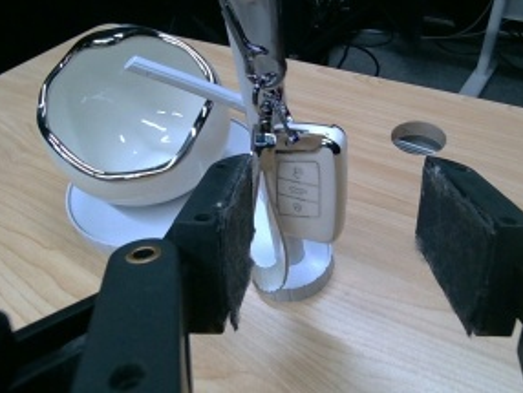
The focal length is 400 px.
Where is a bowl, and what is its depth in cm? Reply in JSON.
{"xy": [134, 132], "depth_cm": 33.6}
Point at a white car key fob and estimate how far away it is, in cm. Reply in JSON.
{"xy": [306, 185], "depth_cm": 18.2}
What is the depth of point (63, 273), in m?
0.291
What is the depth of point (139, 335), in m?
0.052
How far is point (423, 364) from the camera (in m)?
0.223
